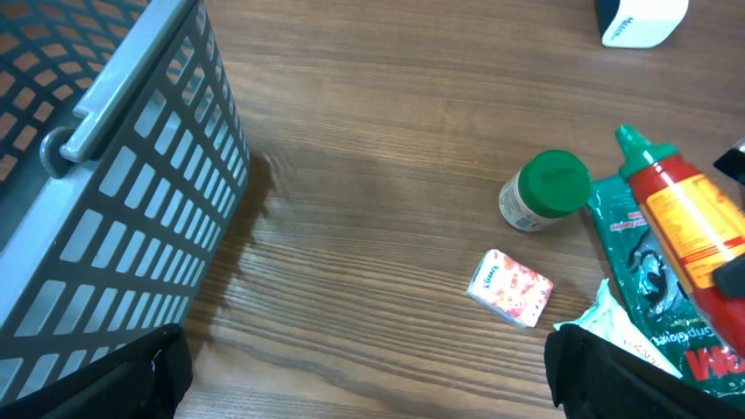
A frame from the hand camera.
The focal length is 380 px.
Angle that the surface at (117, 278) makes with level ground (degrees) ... 86
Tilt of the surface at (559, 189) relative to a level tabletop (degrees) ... 2
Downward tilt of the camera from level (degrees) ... 72
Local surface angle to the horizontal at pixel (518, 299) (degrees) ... 6
